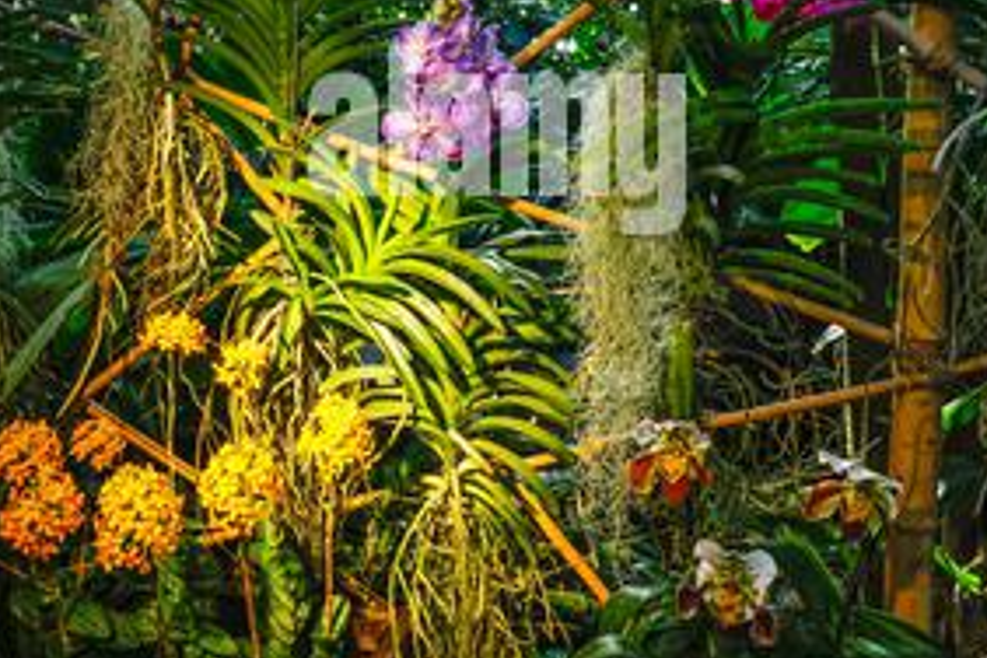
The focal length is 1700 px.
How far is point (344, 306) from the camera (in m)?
2.776
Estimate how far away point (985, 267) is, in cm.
258.0
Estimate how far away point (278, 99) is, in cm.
284.5
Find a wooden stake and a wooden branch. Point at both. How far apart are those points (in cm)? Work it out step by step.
Wooden stake: at (922, 253), depth ≈ 263.7 cm
Wooden branch: at (547, 215), depth ≈ 271.7 cm
Difference in the image plane ≈ 58.1 cm
Depth difference = 271.7 − 263.7 = 8.0 cm
Total distance = √(difference in the image plane² + depth difference²) = √(58.1² + 8.0²) = 58.6 cm
